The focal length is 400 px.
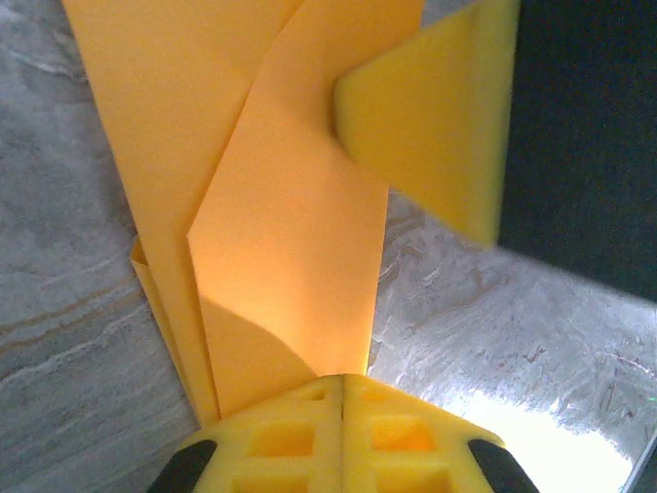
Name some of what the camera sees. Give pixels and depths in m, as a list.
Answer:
- table (493, 349): 0.134 m

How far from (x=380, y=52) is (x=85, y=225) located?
6.6 centimetres

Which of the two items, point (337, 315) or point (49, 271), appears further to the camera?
point (337, 315)

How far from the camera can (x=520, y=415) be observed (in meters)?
0.15

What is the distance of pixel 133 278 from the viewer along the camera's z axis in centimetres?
6.6

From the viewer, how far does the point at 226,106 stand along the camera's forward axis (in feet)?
0.22

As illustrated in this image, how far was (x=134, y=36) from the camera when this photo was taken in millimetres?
59

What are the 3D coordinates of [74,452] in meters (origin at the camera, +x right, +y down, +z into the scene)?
(-0.042, 0.033, 0.064)

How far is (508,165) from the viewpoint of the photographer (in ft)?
0.18

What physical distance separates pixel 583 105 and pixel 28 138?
0.243 feet

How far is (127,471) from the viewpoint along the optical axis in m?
0.07

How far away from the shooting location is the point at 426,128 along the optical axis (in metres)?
0.06

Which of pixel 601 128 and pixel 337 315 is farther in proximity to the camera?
pixel 337 315

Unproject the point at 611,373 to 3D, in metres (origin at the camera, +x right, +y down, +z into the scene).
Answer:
(0.142, 0.064, 0.203)

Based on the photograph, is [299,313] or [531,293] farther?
[531,293]

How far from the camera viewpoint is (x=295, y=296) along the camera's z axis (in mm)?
80

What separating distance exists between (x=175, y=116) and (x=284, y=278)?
0.03m

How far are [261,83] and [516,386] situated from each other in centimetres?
13.6
